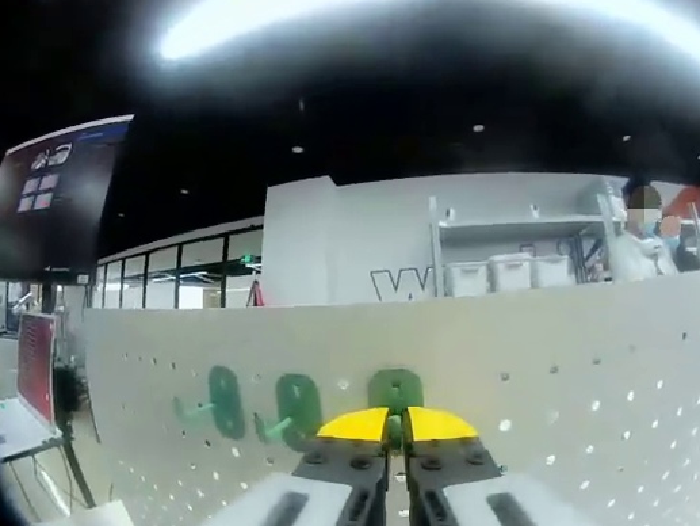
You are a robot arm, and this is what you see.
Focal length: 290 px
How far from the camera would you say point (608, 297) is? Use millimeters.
99mm
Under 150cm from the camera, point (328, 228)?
no
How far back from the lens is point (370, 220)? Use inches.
111.1in
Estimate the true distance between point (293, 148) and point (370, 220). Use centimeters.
105.1cm
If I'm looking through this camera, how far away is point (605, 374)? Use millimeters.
91mm
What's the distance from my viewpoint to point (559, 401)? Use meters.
0.097m
